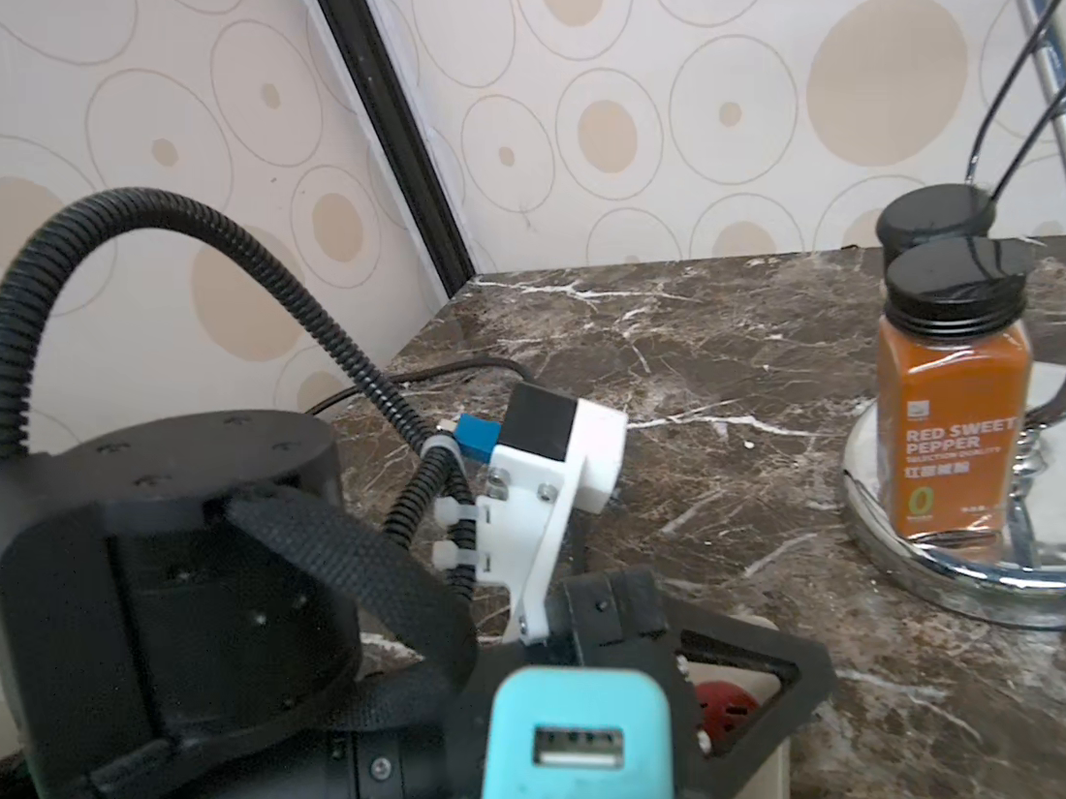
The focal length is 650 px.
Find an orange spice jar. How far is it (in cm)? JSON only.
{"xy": [955, 344], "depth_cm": 21.7}
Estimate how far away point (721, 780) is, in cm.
19.2
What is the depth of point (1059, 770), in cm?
22.2
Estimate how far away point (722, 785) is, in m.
0.19
